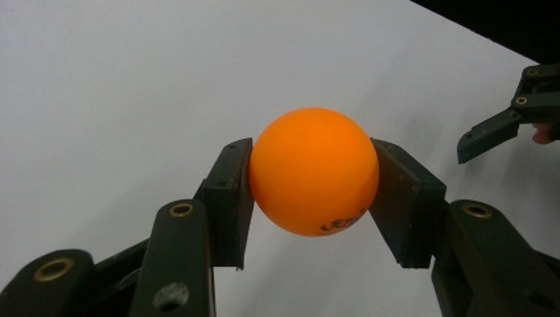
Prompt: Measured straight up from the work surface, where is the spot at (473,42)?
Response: Measured up from the work surface, the spot at (473,42) is at 0.0 in.

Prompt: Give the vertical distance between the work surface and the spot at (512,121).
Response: The spot at (512,121) is 2.3 in above the work surface.

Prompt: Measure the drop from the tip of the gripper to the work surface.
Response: The tool tip's height over the work surface is 3.2 in.

